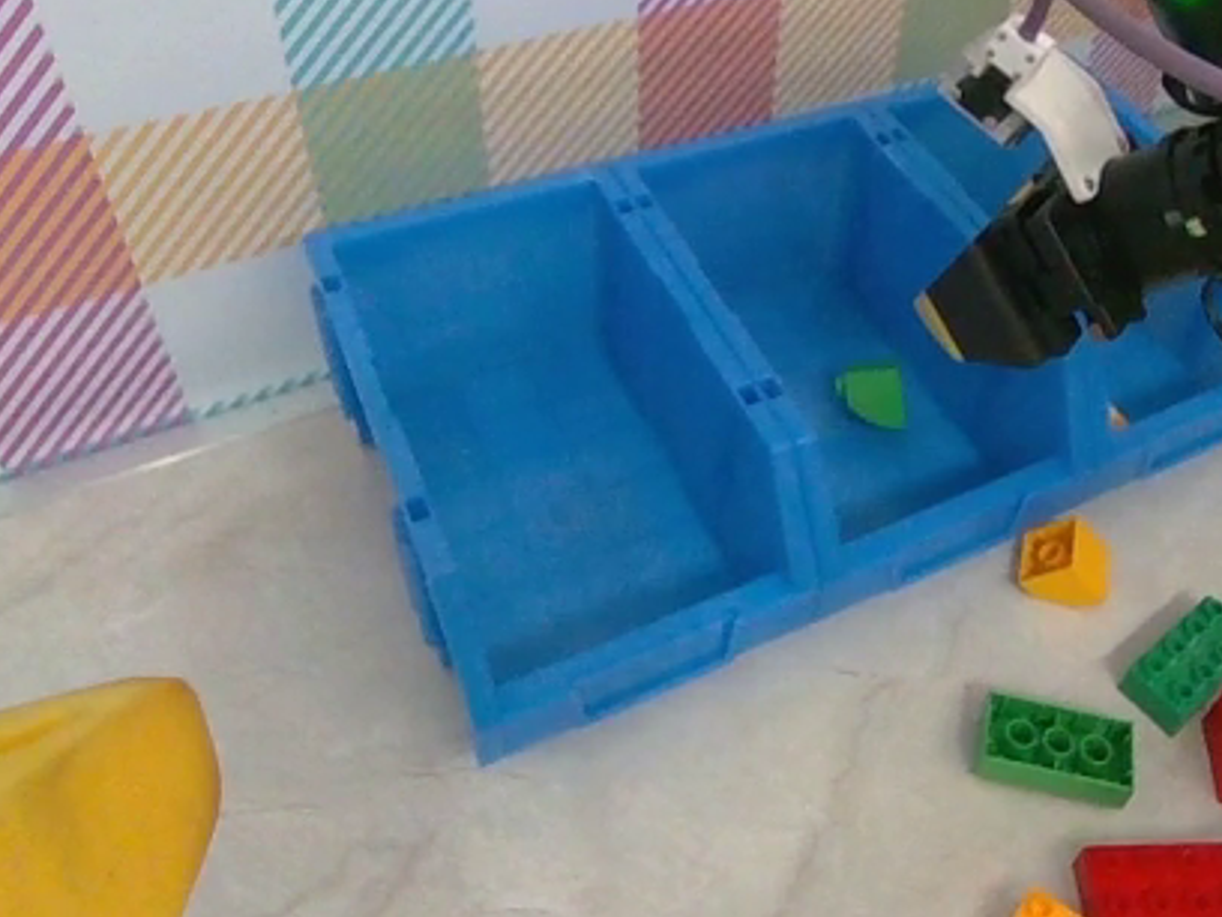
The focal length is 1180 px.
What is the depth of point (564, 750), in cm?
49.6
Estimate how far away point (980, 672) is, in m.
0.54
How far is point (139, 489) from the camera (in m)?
0.57
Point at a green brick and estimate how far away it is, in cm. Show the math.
Pixel: (1034, 744)
Edge pixels: (982, 733), (1131, 767)
Apparent size = √((1131 − 982)² + (767 − 733)²) = 153 px
Actual size ≈ 6.4 cm
Depth = focal length × actual size ÷ apparent size = 1180 × 6.4 ÷ 153 = 49.4 cm
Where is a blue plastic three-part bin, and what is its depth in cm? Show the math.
Pixel: (588, 361)
Edge pixels: (724, 136), (894, 585)
Apparent size = √((894 − 724)² + (585 − 136)²) = 480 px
Actual size ≈ 24.7 cm
Depth = focal length × actual size ÷ apparent size = 1180 × 24.7 ÷ 480 = 60.7 cm
